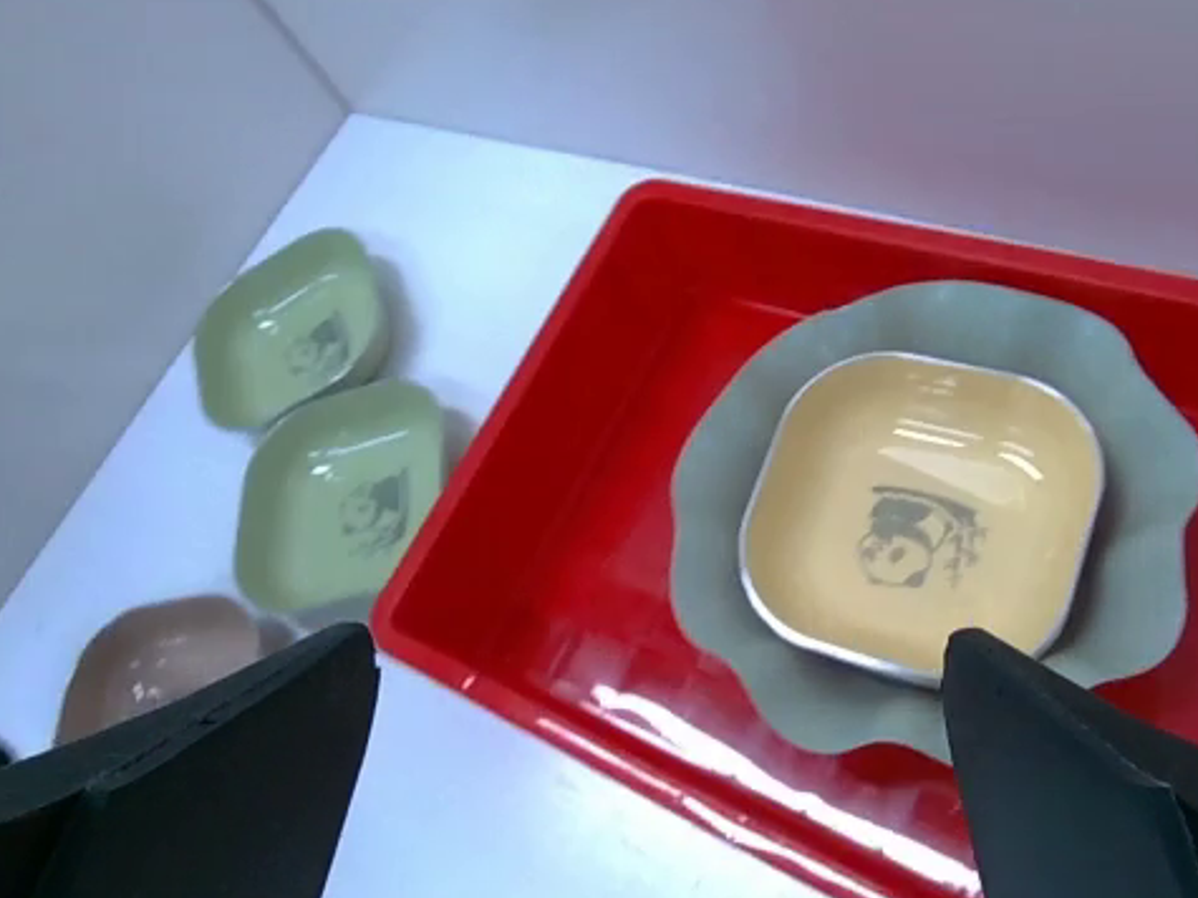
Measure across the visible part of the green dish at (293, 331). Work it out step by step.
Actual span ≈ 14.1 cm
Opposite edges: (197, 370), (377, 289)
Span in pixels = sqrt((377 - 197)^2 + (370 - 289)^2) = 197 px
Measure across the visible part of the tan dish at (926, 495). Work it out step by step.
Actual span ≈ 14.3 cm
Opposite edges: (762, 472), (1080, 560)
Span in pixels = sqrt((1080 - 762)^2 + (560 - 472)^2) = 330 px
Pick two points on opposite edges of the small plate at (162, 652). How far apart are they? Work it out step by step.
Actual span ≈ 12.3 cm
Opposite edges: (66, 691), (248, 616)
Span in pixels = sqrt((248 - 66)^2 + (691 - 616)^2) = 197 px
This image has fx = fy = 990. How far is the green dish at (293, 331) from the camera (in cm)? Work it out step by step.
Depth = focal length * actual span / span in pixels = 990 * 14.1 / 197 = 70.9 cm
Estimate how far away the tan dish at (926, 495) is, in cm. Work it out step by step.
Depth = focal length * actual span / span in pixels = 990 * 14.3 / 330 = 42.9 cm
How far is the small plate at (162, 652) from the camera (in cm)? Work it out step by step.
Depth = focal length * actual span / span in pixels = 990 * 12.3 / 197 = 61.8 cm
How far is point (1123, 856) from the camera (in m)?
0.087
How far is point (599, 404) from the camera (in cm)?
55.2
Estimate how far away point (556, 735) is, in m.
0.423
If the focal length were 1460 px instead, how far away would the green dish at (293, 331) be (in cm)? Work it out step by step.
Depth = focal length * actual span / span in pixels = 1460 * 14.1 / 197 = 104.5 cm
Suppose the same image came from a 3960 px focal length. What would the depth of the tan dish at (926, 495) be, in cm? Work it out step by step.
Depth = focal length * actual span / span in pixels = 3960 * 14.3 / 330 = 171.6 cm
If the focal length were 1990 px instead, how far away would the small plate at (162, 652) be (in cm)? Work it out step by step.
Depth = focal length * actual span / span in pixels = 1990 * 12.3 / 197 = 124.2 cm
